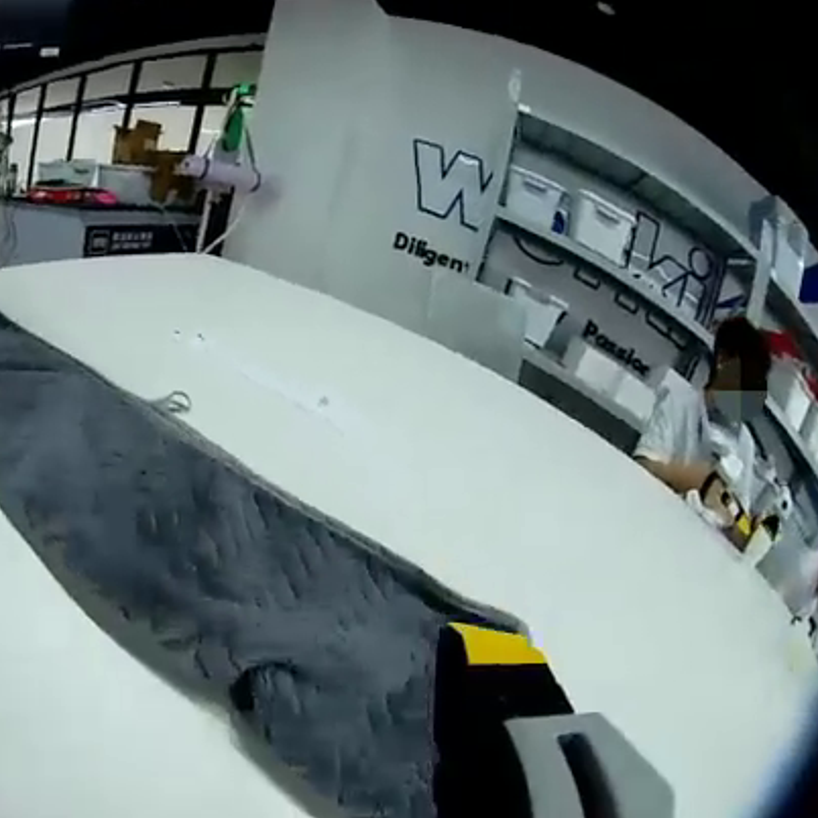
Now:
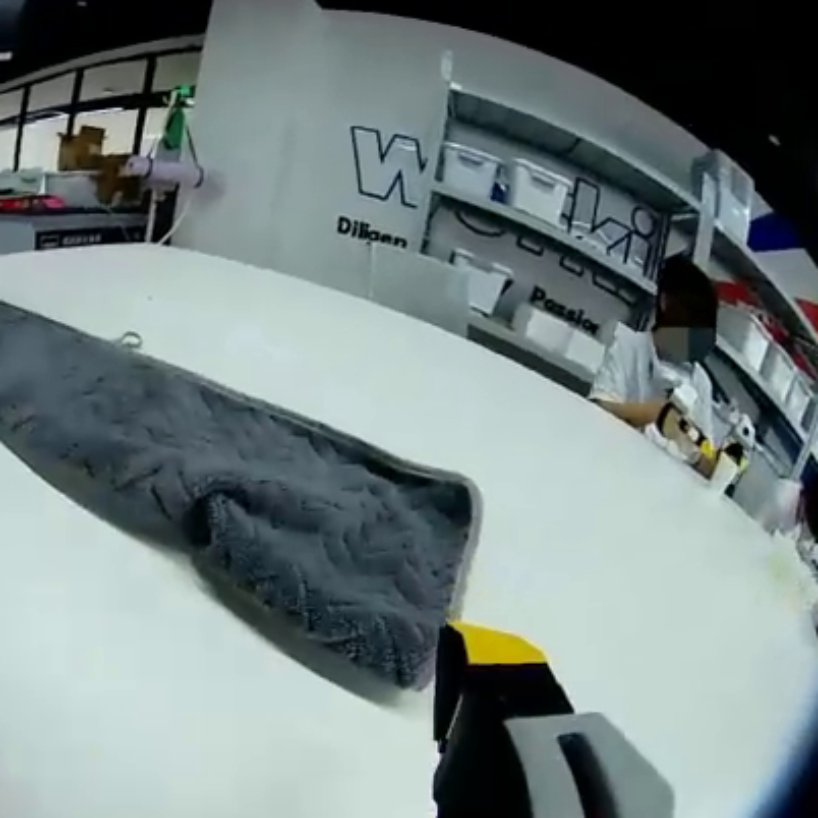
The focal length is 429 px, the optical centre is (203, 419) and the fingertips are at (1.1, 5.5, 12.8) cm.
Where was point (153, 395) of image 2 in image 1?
[203, 504]
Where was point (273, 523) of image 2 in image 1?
[319, 692]
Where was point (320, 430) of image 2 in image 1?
[380, 554]
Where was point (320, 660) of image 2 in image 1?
out of view
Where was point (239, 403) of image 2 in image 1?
[296, 513]
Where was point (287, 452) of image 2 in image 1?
[344, 585]
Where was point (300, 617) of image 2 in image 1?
[330, 791]
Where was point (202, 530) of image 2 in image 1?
[245, 697]
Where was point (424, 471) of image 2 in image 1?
[478, 608]
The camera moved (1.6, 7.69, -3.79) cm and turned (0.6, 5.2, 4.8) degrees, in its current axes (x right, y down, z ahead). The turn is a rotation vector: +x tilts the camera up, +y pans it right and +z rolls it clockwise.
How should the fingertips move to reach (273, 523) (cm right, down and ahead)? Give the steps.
Same point in image 1: (319, 692)
Lens distortion: too large to triangulate
Estimated depth ≈ 21.6 cm
Right of the camera ≈ 3.6 cm
Down from the camera ≈ 5.4 cm
From the fingertips = (right, down, depth) - fingertips = (3.6, 5.4, 21.6) - (1.1, 5.5, 12.8) = (2.5, -0.1, 8.8) cm
Between the fingers? no
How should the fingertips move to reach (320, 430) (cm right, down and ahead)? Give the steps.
Same point in image 1: (380, 554)
Lens distortion: too large to triangulate
Estimated depth ≈ 30.5 cm
Right of the camera ≈ 8.5 cm
Down from the camera ≈ 0.8 cm
From the fingertips = (right, down, depth) - fingertips = (8.5, 0.8, 30.5) - (1.1, 5.5, 12.8) = (7.4, -4.7, 17.7) cm
Between the fingers? no
